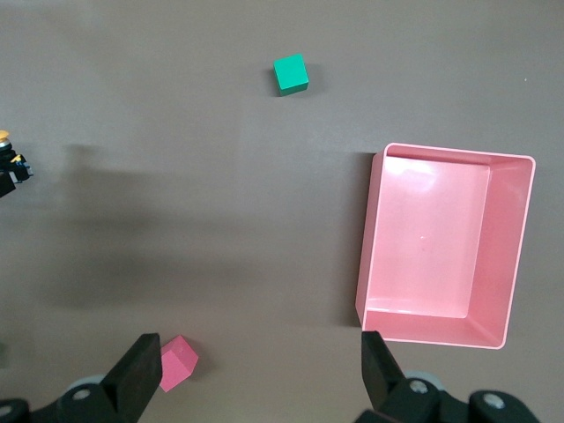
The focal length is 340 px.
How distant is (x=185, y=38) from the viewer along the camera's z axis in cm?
60.1

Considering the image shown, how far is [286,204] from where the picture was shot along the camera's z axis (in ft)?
2.089

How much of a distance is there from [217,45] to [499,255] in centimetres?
62.6

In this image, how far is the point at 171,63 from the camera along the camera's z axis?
60.6cm

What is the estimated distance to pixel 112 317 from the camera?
660 mm

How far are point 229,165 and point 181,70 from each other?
18.8 cm

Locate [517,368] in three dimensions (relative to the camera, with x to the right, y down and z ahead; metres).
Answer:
(0.467, 0.312, 0.675)

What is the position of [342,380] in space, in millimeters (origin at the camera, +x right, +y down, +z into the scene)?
(116, 334, 677)

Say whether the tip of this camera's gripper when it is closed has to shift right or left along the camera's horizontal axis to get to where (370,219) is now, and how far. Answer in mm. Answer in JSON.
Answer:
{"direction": "right", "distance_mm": 163}

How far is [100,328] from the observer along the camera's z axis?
0.663m

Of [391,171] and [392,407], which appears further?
[391,171]

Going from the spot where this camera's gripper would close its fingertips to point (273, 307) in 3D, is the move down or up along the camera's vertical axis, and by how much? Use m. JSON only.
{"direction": "down", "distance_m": 0.122}

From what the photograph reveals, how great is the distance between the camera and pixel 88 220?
2.095 feet

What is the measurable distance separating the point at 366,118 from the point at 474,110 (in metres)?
0.198

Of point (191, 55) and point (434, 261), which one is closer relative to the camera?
point (191, 55)

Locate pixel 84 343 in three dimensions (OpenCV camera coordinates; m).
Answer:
(-0.395, 0.257, 0.666)

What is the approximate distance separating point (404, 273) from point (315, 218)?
7.95 inches

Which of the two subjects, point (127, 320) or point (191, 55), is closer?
point (191, 55)

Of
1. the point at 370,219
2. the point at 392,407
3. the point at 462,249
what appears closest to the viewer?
the point at 392,407

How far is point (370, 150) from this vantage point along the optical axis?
24.63 inches

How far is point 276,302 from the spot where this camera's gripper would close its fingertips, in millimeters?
507

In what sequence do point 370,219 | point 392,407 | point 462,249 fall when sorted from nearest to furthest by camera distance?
point 392,407 → point 370,219 → point 462,249

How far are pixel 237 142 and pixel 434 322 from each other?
49.7 centimetres

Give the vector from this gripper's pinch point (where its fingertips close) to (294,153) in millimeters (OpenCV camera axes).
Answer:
(30, -168, 463)

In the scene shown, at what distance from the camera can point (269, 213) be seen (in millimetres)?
638

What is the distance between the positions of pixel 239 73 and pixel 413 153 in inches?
13.45

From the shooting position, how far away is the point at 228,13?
23.46 inches
